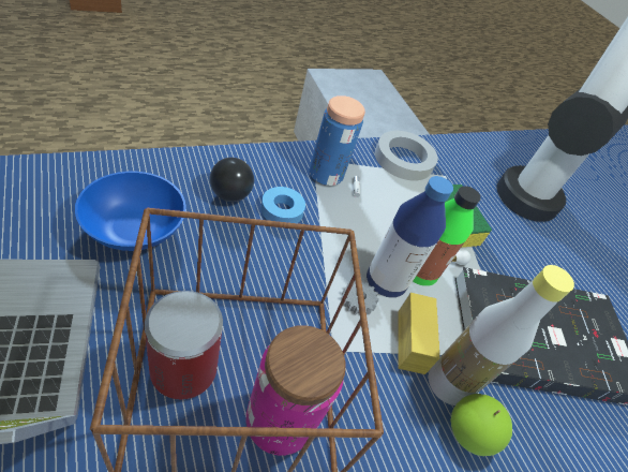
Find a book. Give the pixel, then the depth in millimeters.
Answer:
(563, 342), 642 millimeters

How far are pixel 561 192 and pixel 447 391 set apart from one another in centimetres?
50.8

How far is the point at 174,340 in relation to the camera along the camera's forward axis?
17.17 inches

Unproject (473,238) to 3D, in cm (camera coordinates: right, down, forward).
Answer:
(25.7, 0.4, 75.1)

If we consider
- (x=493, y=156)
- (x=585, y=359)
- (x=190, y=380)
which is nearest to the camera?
(x=190, y=380)

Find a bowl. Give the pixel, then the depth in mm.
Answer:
(123,207), 663 mm

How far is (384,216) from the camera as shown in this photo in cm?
77.5

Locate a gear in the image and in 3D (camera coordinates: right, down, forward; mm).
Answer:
(369, 298), at (76, 86, 639)

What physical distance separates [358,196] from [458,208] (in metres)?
0.222

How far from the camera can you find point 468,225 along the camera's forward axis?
61.0 centimetres

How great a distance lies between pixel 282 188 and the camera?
0.738m

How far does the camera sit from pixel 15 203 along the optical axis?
2.078 ft

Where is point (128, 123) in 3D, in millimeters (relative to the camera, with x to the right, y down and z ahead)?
(-859, -517, 2165)

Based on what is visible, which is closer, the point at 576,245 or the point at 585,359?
the point at 585,359

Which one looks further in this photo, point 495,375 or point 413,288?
point 413,288

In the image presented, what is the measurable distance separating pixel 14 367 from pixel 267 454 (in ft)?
0.915

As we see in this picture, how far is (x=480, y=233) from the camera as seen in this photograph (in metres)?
0.745

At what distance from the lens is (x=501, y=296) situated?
26.53 inches

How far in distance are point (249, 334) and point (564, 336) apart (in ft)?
1.438

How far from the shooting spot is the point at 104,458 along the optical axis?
380 millimetres
